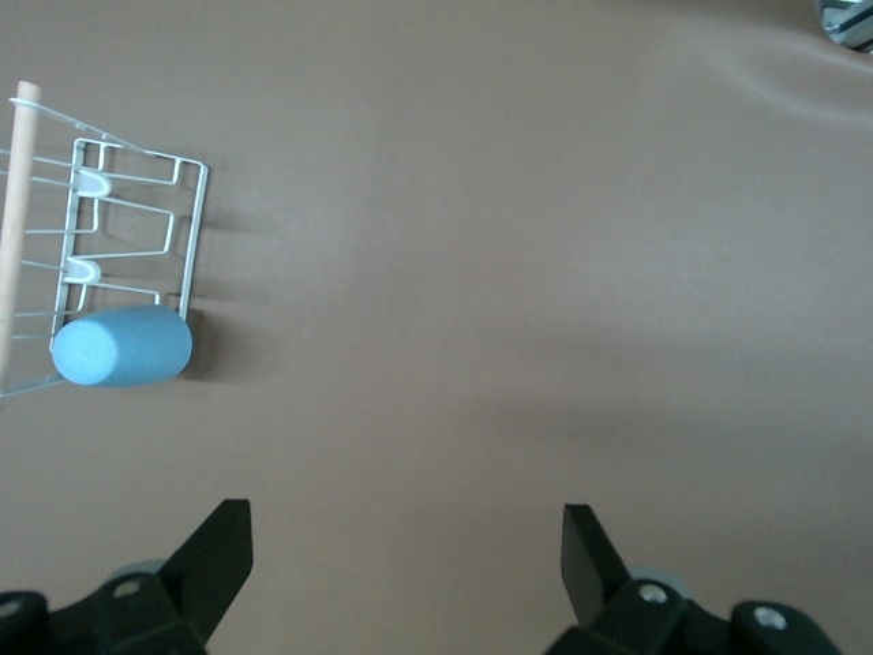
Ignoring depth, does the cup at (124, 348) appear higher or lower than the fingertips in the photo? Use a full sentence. In the photo, the cup at (124, 348) appears higher than the fingertips.
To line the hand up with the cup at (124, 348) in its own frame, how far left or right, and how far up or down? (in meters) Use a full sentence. To line the gripper up with the cup at (124, 348) in its own frame, it should move 0.246 m to the left and 0.027 m up.
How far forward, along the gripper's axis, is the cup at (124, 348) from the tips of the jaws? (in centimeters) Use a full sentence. To be level with the cup at (124, 348), the gripper must still advance 26.4 cm.
